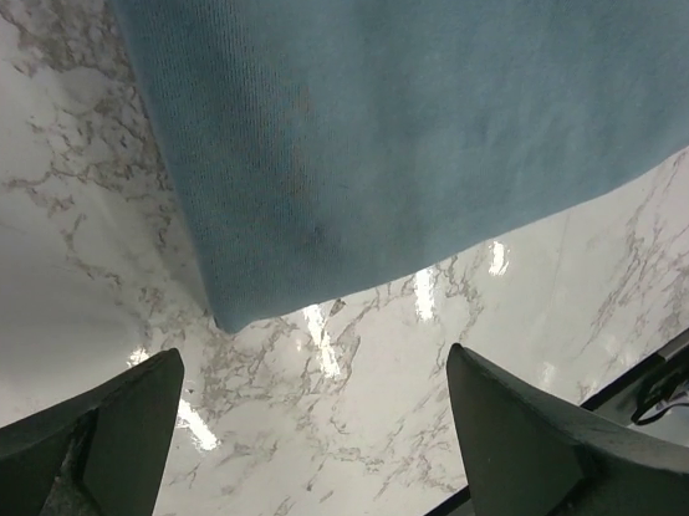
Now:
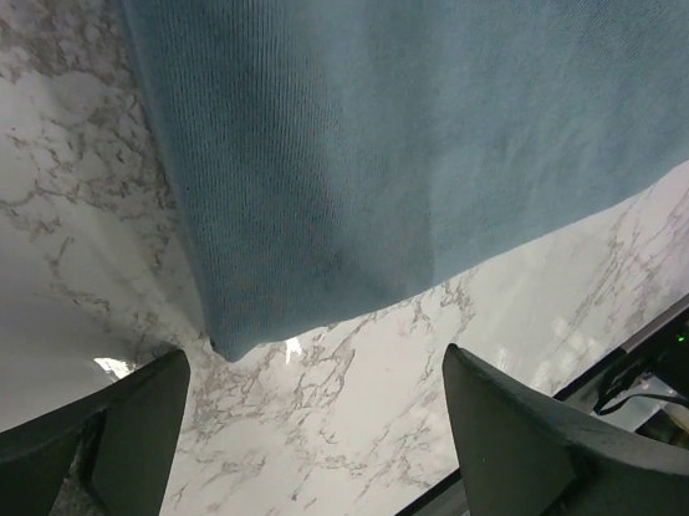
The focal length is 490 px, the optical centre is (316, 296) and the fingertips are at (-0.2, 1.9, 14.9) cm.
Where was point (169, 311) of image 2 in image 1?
[174, 288]
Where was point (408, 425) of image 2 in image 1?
[424, 421]
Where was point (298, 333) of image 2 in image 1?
[292, 309]
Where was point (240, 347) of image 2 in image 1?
[237, 319]
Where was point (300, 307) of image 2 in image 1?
[289, 280]
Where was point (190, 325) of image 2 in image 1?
[195, 302]
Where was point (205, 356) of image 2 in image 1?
[211, 334]
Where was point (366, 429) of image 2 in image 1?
[379, 422]
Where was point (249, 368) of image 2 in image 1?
[254, 349]
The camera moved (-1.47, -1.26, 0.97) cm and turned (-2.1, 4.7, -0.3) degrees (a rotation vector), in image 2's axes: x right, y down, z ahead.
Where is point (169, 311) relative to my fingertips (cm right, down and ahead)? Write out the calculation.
Same point in image 1: (174, 288)
Lens distortion: small
Corrected for the turn = (174, 288) rotated by (2.1, -4.7, 0.3) degrees = (129, 269)
Disparity in y = 269 − 311 = -42 px
Pixels from centre = 269 − 296 = -27 px
Depth = (focal length × move down − pixels from centre × move ahead) ÷ disparity = (490 × (-1.26) − (-27) × 0.97) ÷ (-42) = (-617.4 − (-26.19)) ÷ (-42) = -591.21 ÷ (-42) = 14.1 cm
Right of the camera = (x − centre x) × depth ÷ focal length = (169 − 316) × 14.1 ÷ 490 = -4.2 cm
Down from the camera = (y − centre y) × depth ÷ focal length = (311 − 296) × 14.1 ÷ 490 = 0.4 cm
Offset = (right, down, depth) − fingertips = (-4.2, 0.4, 14.1) − (-0.2, 1.9, 14.9) = (-4.0, -1.5, -0.8) cm
Between the fingers? maybe
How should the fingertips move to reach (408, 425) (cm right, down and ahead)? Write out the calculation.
Same point in image 1: (424, 421)
Lens distortion: small
Corrected for the turn = (424, 421) rotated by (2.1, -4.7, 0.3) degrees = (381, 401)
Disparity in x = 381 − 408 = -27 px
Pixels from centre = 381 − 316 = 65 px
Depth = (focal length × move right − pixels from centre × move ahead) ÷ disparity = (490 × (-1.47) − 65 × 0.97) ÷ (-27) = (-720.3 − 63.05) ÷ (-27) = -783.35 ÷ (-27) = 29.0 cm
Right of the camera = (x − centre x) × depth ÷ focal length = (408 − 316) × 29.0 ÷ 490 = 5.4 cm
Down from the camera = (y − centre y) × depth ÷ focal length = (425 − 296) × 29.0 ÷ 490 = 7.6 cm
Offset = (right, down, depth) − fingertips = (5.4, 7.6, 29.0) − (-0.2, 1.9, 14.9) = (5.6, 5.7, 14.1) cm
Between the fingers? no
